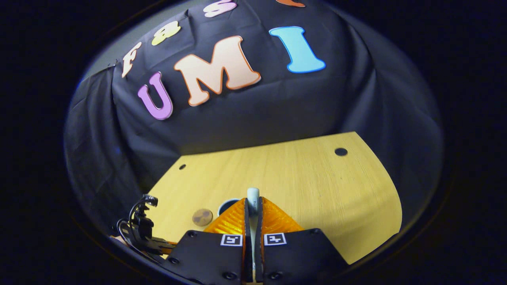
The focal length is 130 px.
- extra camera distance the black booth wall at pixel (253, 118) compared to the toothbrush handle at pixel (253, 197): 0.45 m
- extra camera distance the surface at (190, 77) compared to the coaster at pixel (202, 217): 0.14 m
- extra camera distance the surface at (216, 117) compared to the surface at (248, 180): 0.13 m
